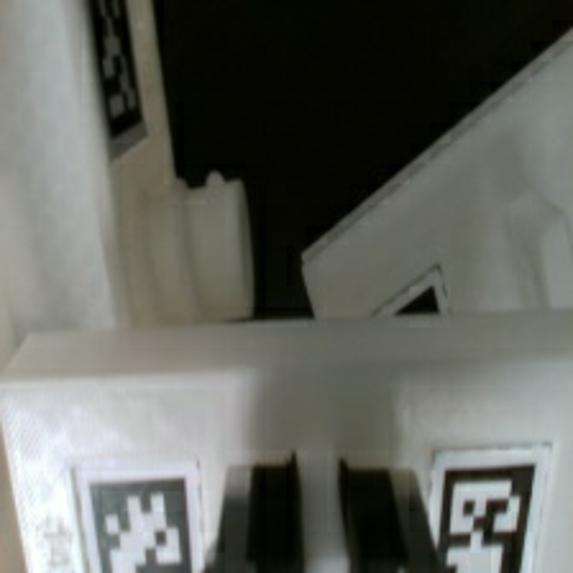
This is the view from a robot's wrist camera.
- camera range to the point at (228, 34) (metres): 0.123
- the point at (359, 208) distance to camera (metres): 0.127
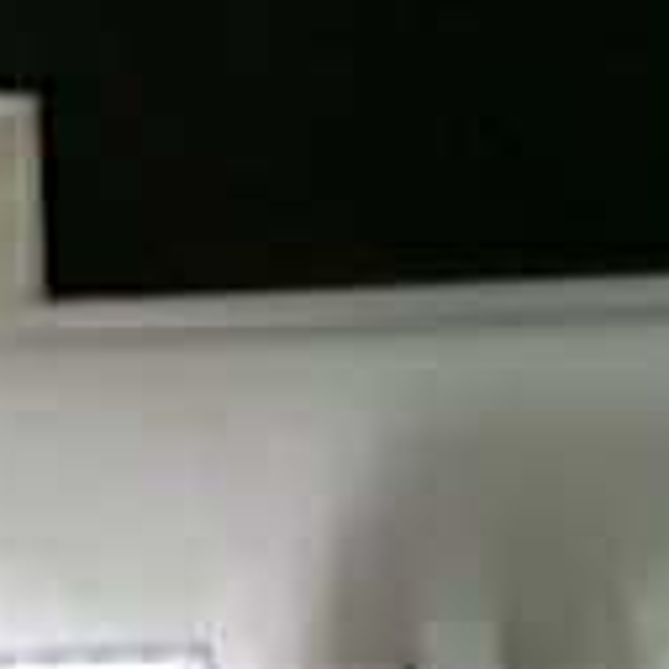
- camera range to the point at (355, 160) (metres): 0.133
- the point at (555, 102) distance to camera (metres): 0.130
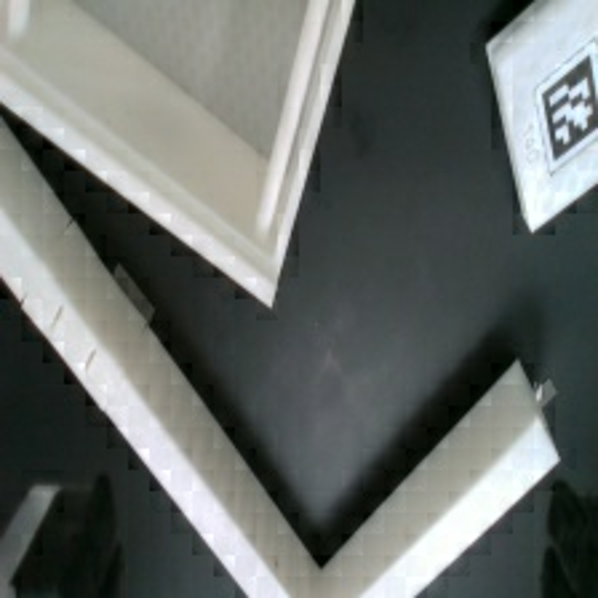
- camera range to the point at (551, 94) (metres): 0.187
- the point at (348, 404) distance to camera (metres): 0.255
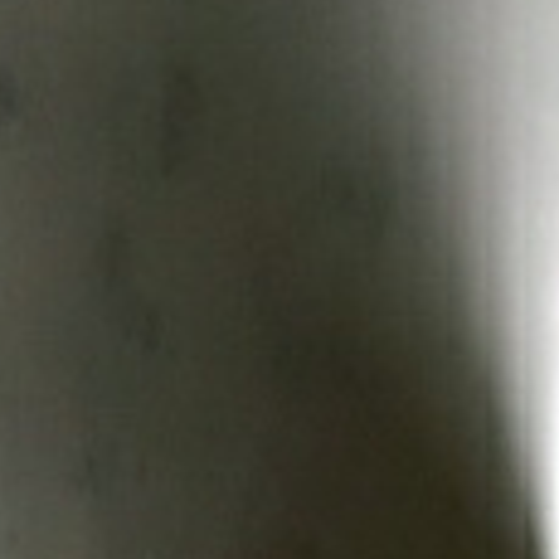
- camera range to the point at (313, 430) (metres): 0.188
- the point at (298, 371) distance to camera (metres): 0.184
